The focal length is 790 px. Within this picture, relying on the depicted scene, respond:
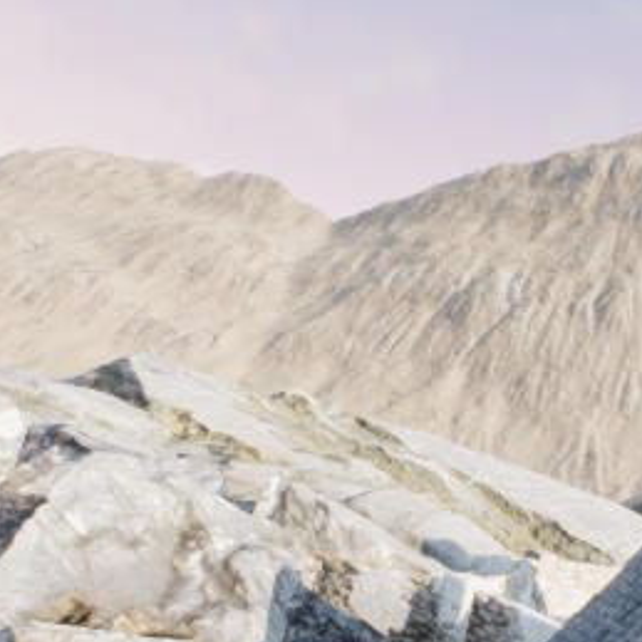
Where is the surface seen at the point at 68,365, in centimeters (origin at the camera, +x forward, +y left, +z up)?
(7317, 2182, -459)

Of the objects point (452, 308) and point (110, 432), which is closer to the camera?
point (110, 432)

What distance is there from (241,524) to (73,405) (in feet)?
27.8

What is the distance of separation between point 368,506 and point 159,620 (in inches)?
317

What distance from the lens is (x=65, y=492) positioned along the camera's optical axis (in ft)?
45.0

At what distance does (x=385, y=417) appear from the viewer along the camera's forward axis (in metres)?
63.4

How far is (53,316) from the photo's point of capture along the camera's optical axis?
82.5m

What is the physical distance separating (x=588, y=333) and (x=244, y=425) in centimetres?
5163

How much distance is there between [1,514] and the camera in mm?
13342

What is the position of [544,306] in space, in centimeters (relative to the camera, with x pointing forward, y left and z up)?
(7340, -2092, 106)

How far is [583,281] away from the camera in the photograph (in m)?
76.6

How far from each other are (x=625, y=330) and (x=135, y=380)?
53.6m

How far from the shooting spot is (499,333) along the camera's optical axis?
234 feet

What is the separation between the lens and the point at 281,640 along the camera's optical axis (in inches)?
540

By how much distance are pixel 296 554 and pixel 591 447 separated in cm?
4582

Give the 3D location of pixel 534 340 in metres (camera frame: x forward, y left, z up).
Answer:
(69.86, -19.14, -2.02)

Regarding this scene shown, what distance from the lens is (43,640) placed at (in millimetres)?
11654

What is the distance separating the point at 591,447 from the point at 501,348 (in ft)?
50.1

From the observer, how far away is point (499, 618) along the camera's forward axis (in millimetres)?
14518
